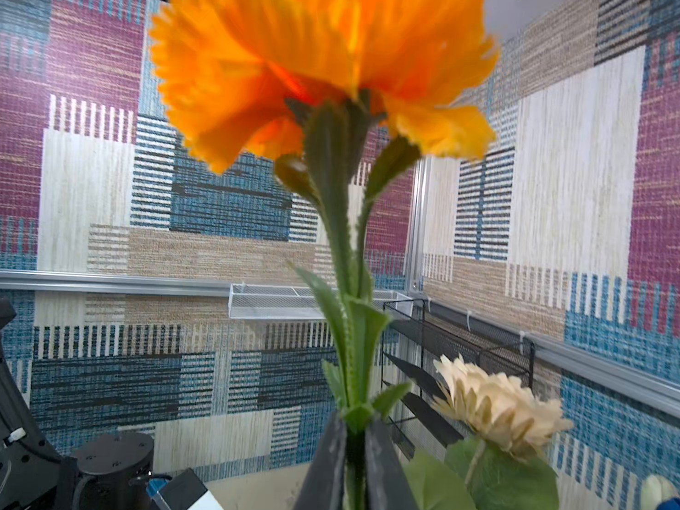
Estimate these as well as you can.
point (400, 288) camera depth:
35.7 inches.
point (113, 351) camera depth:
26.3 inches.
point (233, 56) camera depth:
2.9 inches.
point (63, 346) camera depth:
25.1 inches.
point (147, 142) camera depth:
25.8 inches.
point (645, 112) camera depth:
15.6 inches.
